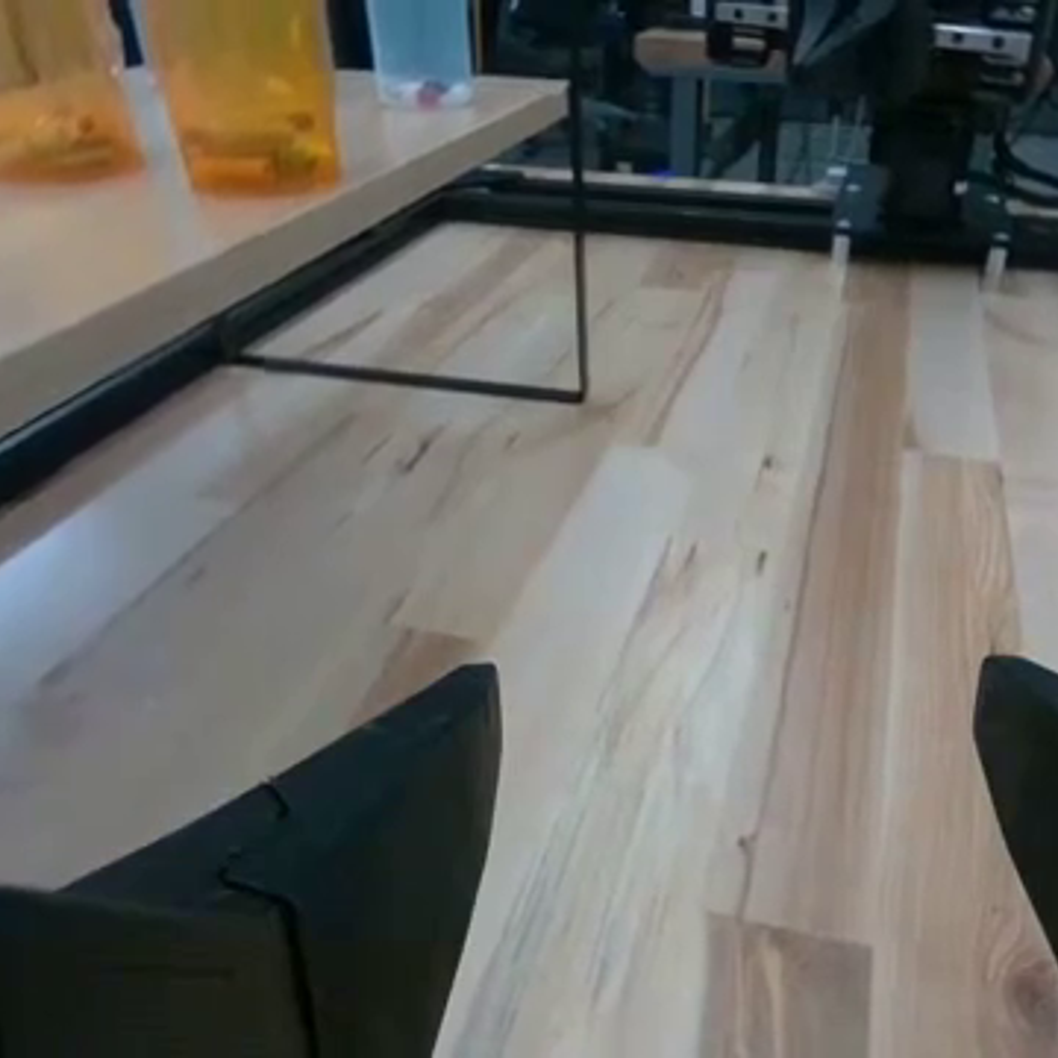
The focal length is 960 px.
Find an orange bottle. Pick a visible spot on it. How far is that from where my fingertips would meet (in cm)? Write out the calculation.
Where the fingertips would meet: at (738, 707), depth ~ 11.0 cm
Orange bottle: at (239, 54), depth ~ 24.4 cm
Ahead = object depth - fingertip depth = 24.4 - 11.0 = 13.4 cm
Right of the fingertips ~ -11.6 cm
Down from the fingertips ~ -14.5 cm
Straight-line distance = sqrt(ahead**2 + right**2 + down**2) = sqrt(13.4**2 + (-11.6)**2 + (-14.5)**2) = 22.9 cm
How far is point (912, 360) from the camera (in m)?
0.534
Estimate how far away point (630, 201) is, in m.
0.755
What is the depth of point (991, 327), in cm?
57.6
